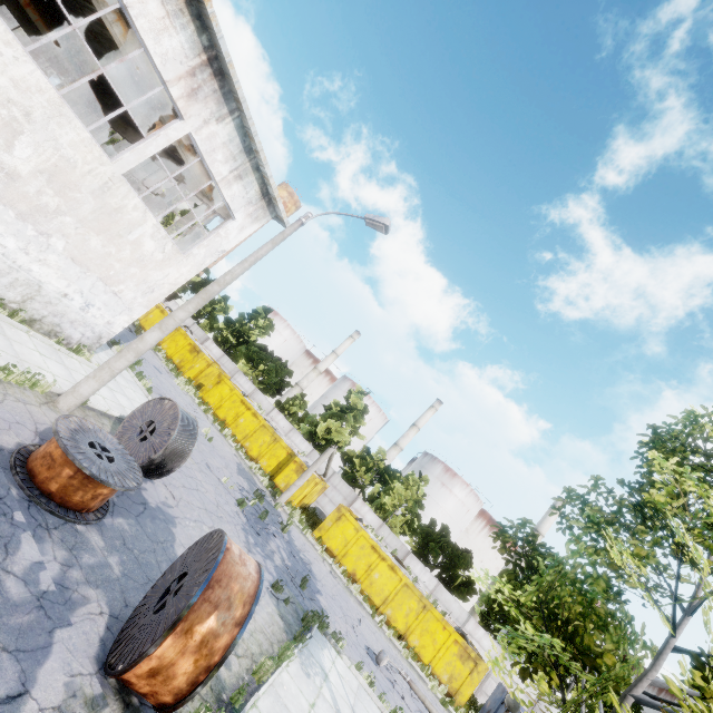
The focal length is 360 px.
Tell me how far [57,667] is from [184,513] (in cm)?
634

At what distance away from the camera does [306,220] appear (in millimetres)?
11586

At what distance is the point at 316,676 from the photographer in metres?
9.43

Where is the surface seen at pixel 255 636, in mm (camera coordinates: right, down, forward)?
(-2408, 6693, 8516)

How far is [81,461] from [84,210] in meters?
8.47

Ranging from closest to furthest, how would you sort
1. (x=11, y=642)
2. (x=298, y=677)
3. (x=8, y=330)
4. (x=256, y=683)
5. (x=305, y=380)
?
(x=11, y=642)
(x=256, y=683)
(x=298, y=677)
(x=8, y=330)
(x=305, y=380)

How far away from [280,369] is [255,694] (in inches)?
1448

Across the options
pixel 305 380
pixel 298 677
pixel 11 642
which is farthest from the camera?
pixel 305 380

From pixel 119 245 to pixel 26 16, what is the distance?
1892cm

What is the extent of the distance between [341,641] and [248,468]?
13.1 meters

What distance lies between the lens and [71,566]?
5730mm

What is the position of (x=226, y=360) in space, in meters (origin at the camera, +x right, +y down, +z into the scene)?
(-13.75, 0.41, 37.78)

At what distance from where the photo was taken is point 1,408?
7.37 meters

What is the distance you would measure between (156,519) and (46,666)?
4.85 metres

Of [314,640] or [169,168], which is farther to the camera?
[169,168]

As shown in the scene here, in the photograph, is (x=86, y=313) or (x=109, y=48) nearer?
(x=86, y=313)

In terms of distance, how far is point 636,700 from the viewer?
6125mm

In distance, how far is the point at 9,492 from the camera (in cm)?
585

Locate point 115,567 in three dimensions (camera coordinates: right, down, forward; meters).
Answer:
(-4.40, 3.85, 6.50)

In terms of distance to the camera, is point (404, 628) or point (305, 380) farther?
point (305, 380)

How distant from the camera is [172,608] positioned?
4.84m

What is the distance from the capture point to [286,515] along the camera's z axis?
21.6 m

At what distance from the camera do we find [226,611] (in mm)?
4875
